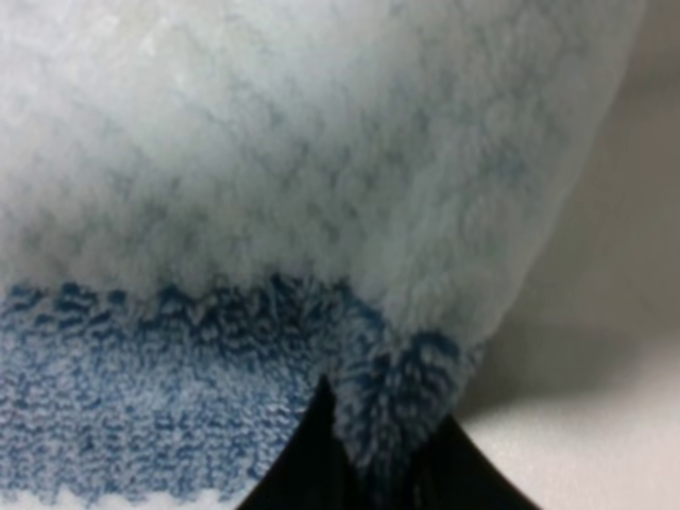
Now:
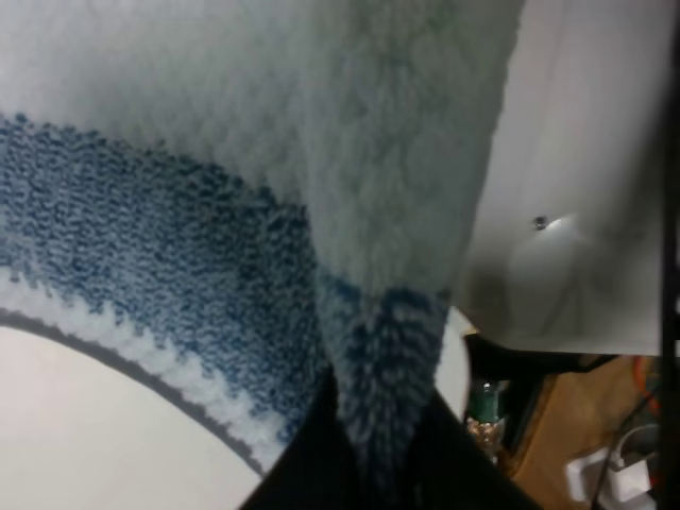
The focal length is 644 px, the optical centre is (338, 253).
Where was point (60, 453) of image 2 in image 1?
out of view
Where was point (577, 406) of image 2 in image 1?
out of view
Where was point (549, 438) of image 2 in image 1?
out of view
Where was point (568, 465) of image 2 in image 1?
out of view
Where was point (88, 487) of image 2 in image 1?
out of view
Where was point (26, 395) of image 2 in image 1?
out of view
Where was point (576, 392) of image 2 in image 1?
out of view
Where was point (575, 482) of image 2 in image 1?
out of view
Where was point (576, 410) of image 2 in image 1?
out of view
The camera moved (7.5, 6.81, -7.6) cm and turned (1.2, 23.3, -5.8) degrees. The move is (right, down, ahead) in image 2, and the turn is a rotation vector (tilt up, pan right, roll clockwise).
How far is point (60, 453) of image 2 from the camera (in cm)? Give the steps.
Match in image 1: out of view, so can't triangulate
Depth ≈ 21.9 cm
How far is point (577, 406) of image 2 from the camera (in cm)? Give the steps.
Match in image 1: out of view, so can't triangulate
Depth ≈ 119.4 cm
